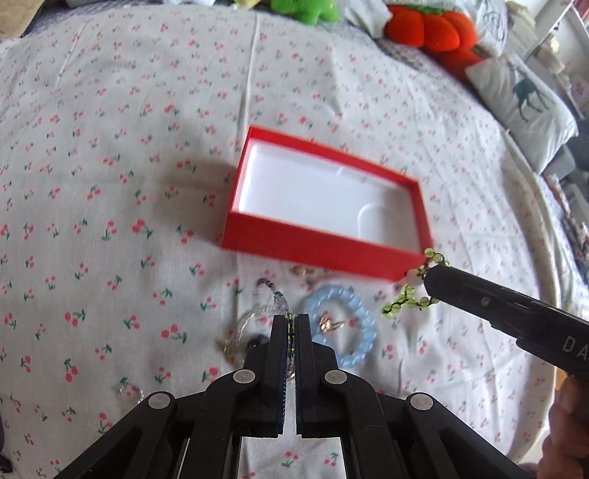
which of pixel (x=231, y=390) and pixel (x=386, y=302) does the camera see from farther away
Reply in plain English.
It's pixel (x=386, y=302).
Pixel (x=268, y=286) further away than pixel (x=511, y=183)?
No.
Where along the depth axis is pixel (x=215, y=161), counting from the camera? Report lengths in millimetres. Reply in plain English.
Pixel (x=215, y=161) sits about 252mm away.
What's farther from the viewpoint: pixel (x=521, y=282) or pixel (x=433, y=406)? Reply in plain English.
Pixel (x=521, y=282) is farther.
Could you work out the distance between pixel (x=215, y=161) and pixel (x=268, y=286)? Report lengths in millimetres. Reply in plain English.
Straight line: 134mm.
